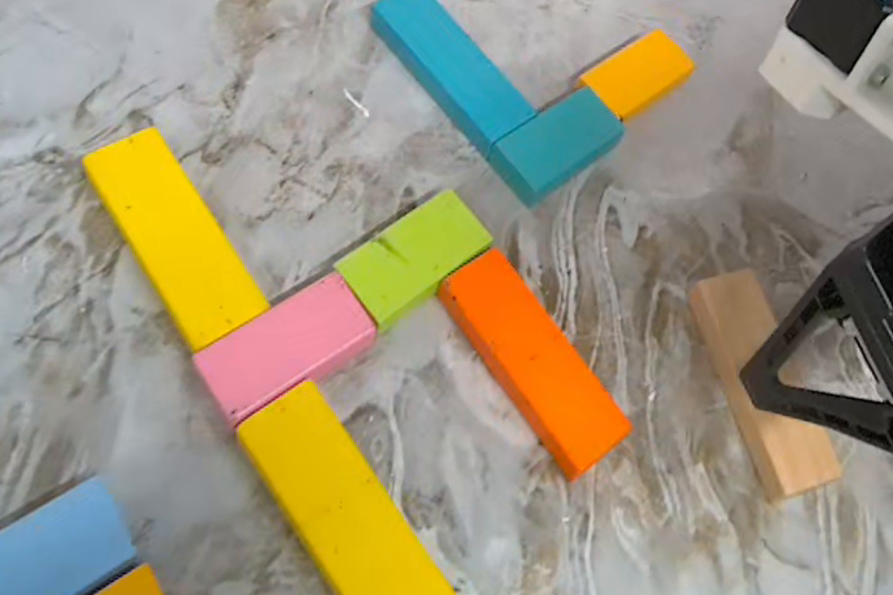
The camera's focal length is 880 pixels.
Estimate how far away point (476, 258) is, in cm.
36.2
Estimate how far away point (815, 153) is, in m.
0.465
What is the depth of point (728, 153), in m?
0.447
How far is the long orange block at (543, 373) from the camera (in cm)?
33.0
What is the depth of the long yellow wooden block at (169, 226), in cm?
34.2
